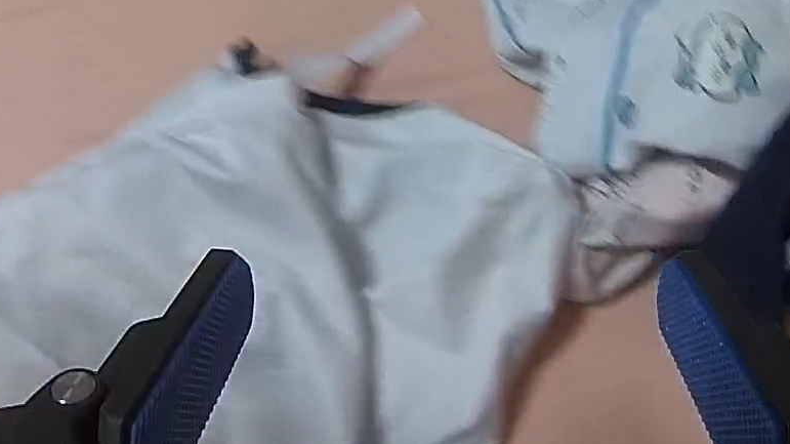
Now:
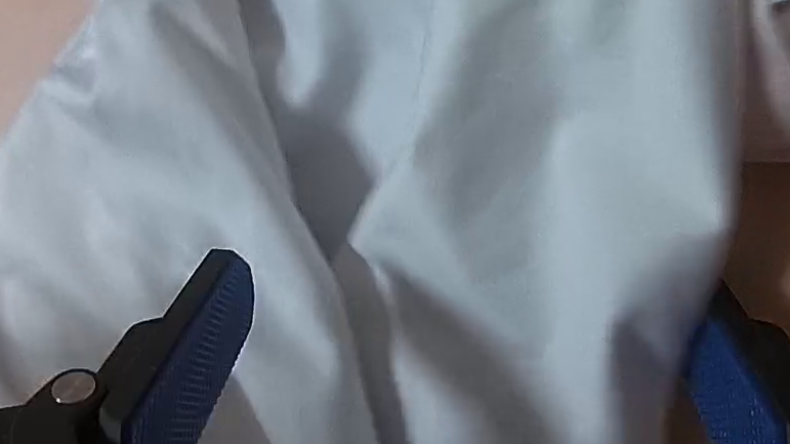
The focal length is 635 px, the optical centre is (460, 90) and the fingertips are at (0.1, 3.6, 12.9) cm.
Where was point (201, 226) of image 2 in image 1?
[285, 269]
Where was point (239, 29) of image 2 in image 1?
[322, 170]
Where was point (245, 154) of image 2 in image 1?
[332, 249]
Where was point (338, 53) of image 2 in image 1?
[375, 202]
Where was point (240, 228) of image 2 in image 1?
[315, 277]
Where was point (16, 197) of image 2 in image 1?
[122, 209]
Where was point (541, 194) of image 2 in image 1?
[482, 289]
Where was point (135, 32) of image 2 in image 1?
[270, 153]
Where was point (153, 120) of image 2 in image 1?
[275, 207]
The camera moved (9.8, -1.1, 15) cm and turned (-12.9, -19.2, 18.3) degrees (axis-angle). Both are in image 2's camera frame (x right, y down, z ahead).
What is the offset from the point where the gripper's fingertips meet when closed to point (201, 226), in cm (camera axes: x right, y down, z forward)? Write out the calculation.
In image 1: (285, 269)
Lens distortion: large, but it has little effect on this depth
With the camera's turn undone = (285, 269) rotated by (12.9, 19.2, -18.3) degrees = (541, 130)
Parallax in x = 541 - 201 = 340 px
Pixels from centre = 541 - 460 = 81 px
Depth = (focal length * move right - pixels from centre * move ahead) / parallax = (635 * 9.8 - 81 * 15) / 340 = (6223 - 1215) / 340 = 5008 / 340 = 14.7 cm
Right of the camera ~ -6.5 cm
Down from the camera ~ 3.4 cm
Offset = (right, down, depth) - fingertips = (-6.5, 3.4, 14.7) - (0.1, 3.6, 12.9) = (-6.6, -0.2, 1.8) cm
If I closed now, would that point be between the fingertips? no
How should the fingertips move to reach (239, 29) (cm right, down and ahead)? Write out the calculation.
In image 1: (322, 170)
Lens distortion: small
With the camera's turn undone = (322, 170) rotated by (12.9, 19.2, -18.3) degrees = (544, 32)
Parallax in x = 544 - 239 = 305 px
Pixels from centre = 544 - 460 = 84 px
Depth = (focal length * move right - pixels from centre * move ahead) / parallax = (635 * 9.8 - 84 * 15) / 305 = (6223 - 1260) / 305 = 4963 / 305 = 16.3 cm
Right of the camera ~ -5.9 cm
Down from the camera ~ -1.7 cm
Offset = (right, down, depth) - fingertips = (-5.9, -1.7, 16.3) - (0.1, 3.6, 12.9) = (-6.0, -5.3, 3.4) cm
If I closed now, would that point be between the fingertips? no
